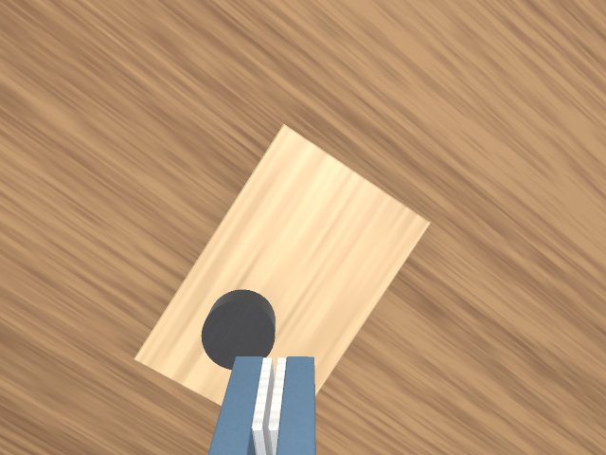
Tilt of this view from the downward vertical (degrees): 8
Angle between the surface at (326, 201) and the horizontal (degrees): 0
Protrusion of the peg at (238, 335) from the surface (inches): 0.5
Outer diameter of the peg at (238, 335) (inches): 0.9
